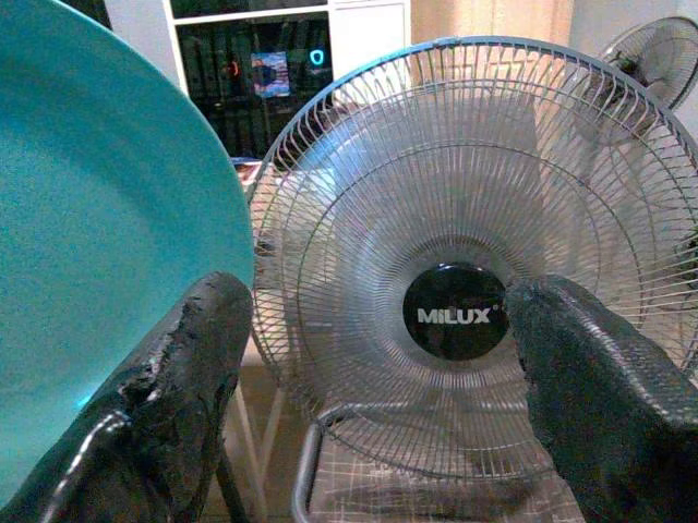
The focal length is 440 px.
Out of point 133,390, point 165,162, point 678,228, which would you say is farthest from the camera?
point 678,228

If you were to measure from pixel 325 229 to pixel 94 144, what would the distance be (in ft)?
0.760

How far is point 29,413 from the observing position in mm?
186

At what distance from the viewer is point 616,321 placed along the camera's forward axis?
0.241 feet

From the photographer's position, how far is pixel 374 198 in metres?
0.376

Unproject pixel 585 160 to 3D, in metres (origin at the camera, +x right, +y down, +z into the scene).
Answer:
(0.177, -0.071, 0.331)

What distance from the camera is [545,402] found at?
8.3 centimetres

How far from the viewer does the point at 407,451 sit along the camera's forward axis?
1.519 feet

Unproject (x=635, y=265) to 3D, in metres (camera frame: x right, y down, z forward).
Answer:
(0.218, 0.007, 0.337)

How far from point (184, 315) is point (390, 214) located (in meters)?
0.308

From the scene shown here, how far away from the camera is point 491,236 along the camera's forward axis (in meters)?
0.356

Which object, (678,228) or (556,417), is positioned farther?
(678,228)

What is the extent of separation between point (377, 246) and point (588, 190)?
0.169m

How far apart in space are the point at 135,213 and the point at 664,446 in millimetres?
199

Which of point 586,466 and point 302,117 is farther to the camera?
point 302,117

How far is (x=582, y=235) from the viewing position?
34.4cm

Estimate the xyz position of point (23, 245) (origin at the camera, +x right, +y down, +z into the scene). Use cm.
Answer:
(-14.1, -0.4, 19.3)

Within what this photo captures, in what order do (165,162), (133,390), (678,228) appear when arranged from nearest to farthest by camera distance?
(133,390) → (165,162) → (678,228)

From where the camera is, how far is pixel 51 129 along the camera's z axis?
0.180 meters

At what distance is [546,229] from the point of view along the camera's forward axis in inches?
13.62

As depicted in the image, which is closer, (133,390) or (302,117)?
(133,390)

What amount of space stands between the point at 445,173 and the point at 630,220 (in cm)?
14.1

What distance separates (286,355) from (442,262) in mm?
180
